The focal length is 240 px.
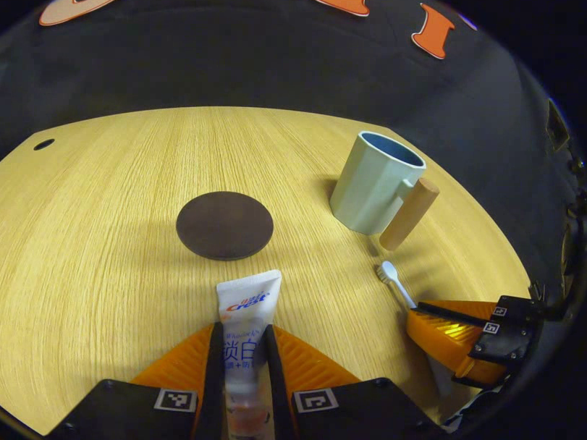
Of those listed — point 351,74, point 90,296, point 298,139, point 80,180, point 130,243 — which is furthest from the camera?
point 351,74

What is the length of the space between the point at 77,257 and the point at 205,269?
0.468 ft

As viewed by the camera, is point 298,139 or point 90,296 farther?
point 298,139

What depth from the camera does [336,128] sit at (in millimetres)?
608

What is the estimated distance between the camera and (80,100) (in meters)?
0.38

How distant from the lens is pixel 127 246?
18.7 centimetres

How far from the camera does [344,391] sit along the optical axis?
6.5cm

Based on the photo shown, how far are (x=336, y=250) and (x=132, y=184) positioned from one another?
28.3 centimetres

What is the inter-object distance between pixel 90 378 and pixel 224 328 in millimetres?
130

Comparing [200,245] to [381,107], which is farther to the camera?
[381,107]

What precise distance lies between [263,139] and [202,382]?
45.6cm

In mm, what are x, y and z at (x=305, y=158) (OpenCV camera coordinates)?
(25, -127, 409)

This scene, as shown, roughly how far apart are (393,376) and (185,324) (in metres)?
0.20

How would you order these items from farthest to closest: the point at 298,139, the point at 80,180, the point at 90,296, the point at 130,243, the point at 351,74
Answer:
the point at 351,74, the point at 298,139, the point at 80,180, the point at 130,243, the point at 90,296

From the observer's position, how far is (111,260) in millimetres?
170

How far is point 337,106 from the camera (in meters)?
0.70

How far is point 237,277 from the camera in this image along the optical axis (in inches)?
7.77

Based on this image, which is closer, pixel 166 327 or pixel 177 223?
pixel 166 327

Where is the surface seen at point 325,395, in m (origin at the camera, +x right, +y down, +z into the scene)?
(0.017, 0.073, 0.063)

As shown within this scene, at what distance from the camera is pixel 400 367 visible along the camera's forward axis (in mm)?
161

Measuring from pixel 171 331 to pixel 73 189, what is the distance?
289mm

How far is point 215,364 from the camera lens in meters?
0.09

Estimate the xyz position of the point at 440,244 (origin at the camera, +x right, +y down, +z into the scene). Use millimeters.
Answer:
(238, 40, 314)
